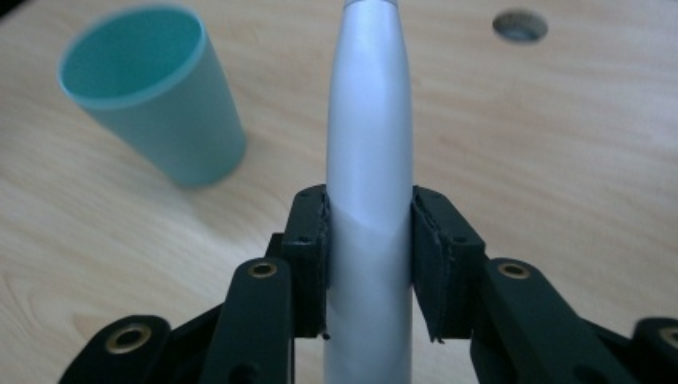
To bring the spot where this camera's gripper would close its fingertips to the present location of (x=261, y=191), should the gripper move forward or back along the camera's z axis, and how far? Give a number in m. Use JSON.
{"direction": "forward", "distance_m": 0.149}

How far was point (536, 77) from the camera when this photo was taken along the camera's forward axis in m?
0.292

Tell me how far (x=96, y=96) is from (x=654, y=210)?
0.372 meters

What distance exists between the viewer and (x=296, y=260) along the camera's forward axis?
0.073 m

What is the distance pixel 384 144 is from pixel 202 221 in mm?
202

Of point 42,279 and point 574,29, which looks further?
point 574,29

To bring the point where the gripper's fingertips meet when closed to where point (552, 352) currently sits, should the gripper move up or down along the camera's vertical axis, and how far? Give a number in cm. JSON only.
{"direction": "down", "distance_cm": 1.6}

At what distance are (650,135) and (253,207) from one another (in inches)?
11.68

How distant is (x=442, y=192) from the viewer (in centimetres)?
24.6

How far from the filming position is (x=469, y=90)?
29.2cm

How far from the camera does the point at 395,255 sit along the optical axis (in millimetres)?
90

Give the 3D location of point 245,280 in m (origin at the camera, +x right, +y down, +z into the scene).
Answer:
(-0.018, 0.017, 0.066)

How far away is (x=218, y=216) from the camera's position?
0.254 meters

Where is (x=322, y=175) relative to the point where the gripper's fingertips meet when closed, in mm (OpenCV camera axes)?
(-21, -19, 151)

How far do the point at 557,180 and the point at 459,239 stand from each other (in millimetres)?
213

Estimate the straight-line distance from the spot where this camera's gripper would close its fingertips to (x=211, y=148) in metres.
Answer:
0.167

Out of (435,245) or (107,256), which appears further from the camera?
(107,256)

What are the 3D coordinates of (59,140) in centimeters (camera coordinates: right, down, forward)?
(-24.9, -4.6, 30.9)

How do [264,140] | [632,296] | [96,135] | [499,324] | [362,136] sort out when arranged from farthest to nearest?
[96,135], [264,140], [632,296], [362,136], [499,324]

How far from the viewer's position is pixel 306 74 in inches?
12.60

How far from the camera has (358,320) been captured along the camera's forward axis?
0.288 feet

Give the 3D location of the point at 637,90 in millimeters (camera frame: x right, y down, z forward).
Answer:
(239, -81, 276)

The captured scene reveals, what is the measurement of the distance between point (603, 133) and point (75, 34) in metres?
0.528

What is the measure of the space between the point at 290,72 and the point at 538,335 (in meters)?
0.310

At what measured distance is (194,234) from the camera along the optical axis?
0.249m

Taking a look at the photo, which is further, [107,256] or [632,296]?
[107,256]

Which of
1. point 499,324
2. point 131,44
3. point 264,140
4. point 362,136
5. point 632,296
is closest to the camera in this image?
point 499,324
